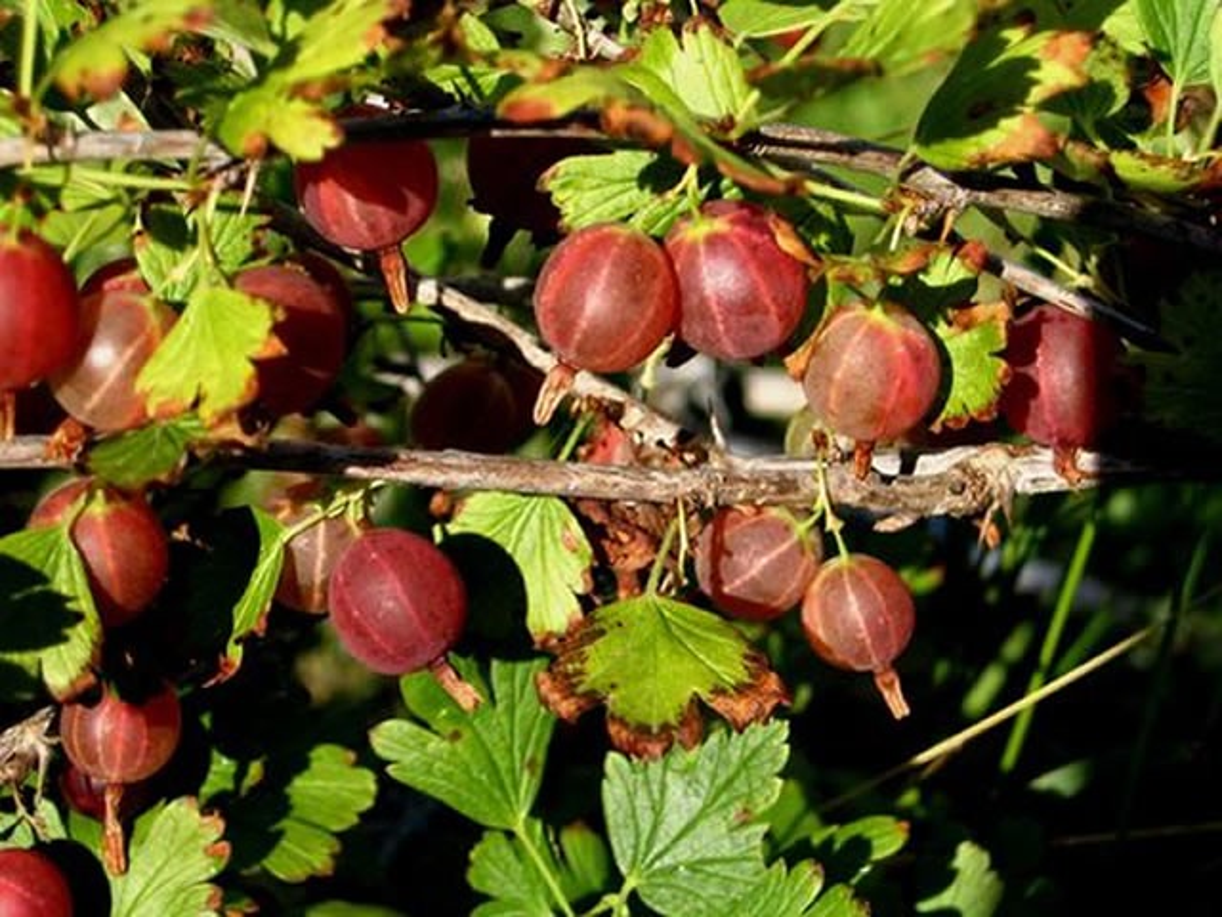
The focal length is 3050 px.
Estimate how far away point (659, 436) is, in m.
0.411
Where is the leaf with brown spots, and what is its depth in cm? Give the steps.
Pixel: (659, 673)
Edge pixels: (550, 667), (779, 681)
Apparent size = sqrt((779 - 550)^2 + (681 - 667)^2) = 229 px
True size: about 2.8 cm
Distance = focal length * true size / apparent size = 3050 * 2.8 / 229 = 37.3 cm
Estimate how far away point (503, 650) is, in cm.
43.2
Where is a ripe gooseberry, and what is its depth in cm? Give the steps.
Pixel: (371, 199)
Edge pixels: (342, 111), (409, 304)
Apparent size = sqrt((409 - 342)^2 + (304 - 111)^2) = 204 px
True size: about 2.4 cm
Distance = focal length * true size / apparent size = 3050 * 2.4 / 204 = 35.9 cm
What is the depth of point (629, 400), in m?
0.415
